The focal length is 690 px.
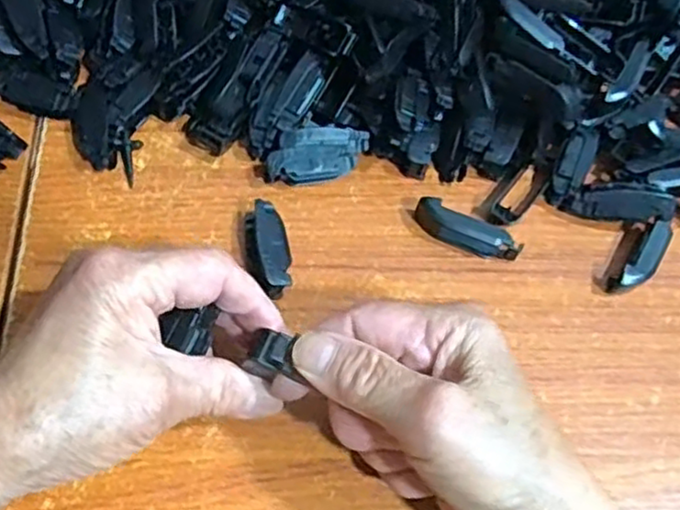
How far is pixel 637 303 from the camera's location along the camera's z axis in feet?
1.198

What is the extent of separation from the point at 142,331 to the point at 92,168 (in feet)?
0.452

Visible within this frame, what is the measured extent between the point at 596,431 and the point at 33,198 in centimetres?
29.8

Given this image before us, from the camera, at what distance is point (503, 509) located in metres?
0.236

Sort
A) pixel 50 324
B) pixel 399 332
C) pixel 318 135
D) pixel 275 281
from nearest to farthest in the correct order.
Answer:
pixel 50 324 < pixel 399 332 < pixel 275 281 < pixel 318 135

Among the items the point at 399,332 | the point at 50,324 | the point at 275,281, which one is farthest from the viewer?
the point at 275,281

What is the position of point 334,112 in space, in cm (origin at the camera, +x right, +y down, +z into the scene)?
(-0.3, -7.7, 37.5)

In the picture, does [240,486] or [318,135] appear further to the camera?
[318,135]

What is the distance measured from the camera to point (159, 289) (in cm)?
25.6

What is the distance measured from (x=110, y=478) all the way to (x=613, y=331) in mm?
249

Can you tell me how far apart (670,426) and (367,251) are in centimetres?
16.3

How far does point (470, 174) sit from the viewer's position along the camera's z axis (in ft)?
1.278

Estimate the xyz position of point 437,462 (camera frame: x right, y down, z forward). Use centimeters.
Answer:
(3.2, 6.9, 23.3)

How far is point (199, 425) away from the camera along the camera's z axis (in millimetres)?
306

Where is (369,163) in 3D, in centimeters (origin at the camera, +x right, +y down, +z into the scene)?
(1.6, -5.1, 38.6)

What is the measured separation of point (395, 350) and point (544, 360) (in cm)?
10.8

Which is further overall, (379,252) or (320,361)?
(379,252)

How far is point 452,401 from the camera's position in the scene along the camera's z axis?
0.234 meters

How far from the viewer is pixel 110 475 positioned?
0.952ft

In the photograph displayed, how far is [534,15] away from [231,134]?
0.177 meters

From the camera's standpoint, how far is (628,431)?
333mm

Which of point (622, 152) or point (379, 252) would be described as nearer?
point (379, 252)

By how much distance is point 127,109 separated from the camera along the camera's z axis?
35.9cm
